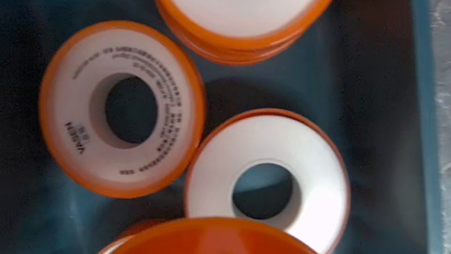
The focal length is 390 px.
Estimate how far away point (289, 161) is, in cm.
16.1
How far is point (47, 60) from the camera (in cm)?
18.4
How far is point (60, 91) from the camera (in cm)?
16.3
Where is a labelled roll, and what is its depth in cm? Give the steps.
Position in the image: (113, 51)
Opposite edges: (79, 184), (162, 36)
Apparent size = sqrt((162 - 79)**2 + (184 - 36)**2) = 170 px
Actual size ~ 6.9 cm
Depth = focal length * actual size / apparent size = 390 * 6.9 / 170 = 15.8 cm
